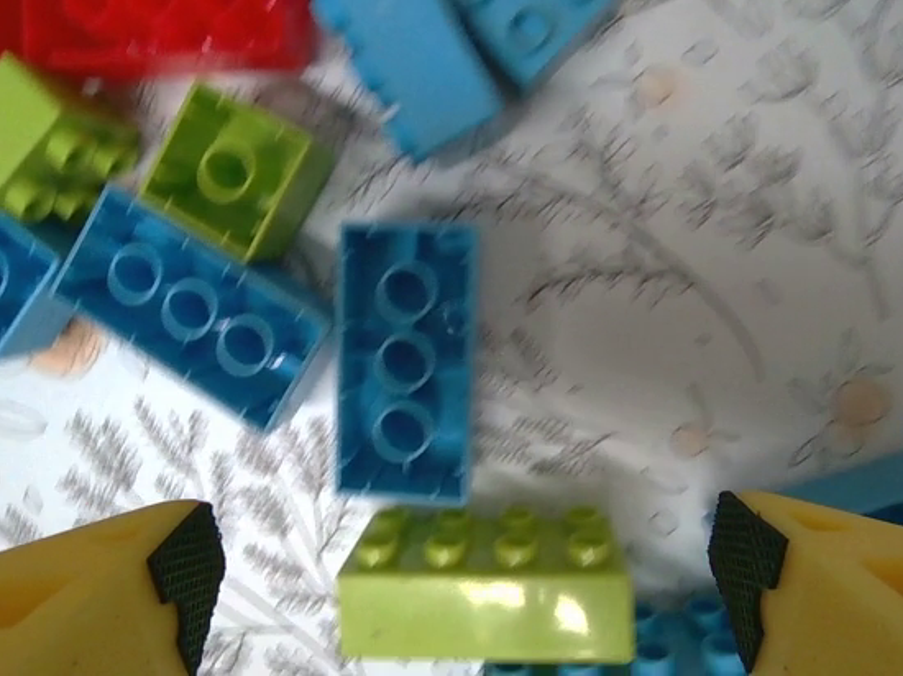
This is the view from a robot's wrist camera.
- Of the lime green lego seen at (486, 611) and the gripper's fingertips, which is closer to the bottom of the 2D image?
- The lime green lego seen at (486, 611).
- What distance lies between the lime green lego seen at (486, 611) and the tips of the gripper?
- 6.0 cm.
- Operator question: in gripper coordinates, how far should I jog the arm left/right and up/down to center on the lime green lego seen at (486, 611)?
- Right by 0.5 cm, down by 5.3 cm.
